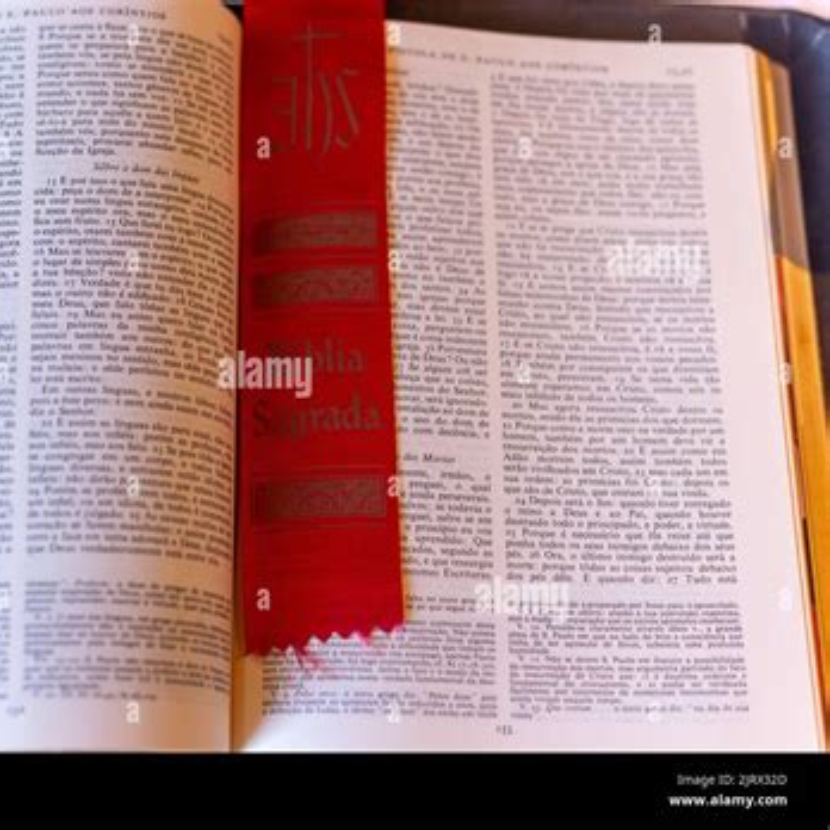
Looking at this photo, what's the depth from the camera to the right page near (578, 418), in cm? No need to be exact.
56 cm.
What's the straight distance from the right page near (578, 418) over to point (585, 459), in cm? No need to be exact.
1 cm.
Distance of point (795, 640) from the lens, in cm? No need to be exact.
55 cm.
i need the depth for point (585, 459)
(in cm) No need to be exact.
56 cm.
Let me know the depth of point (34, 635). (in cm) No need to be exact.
52 cm.
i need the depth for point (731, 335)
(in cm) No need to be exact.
58 cm.
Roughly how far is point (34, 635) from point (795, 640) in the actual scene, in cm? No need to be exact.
20 cm.
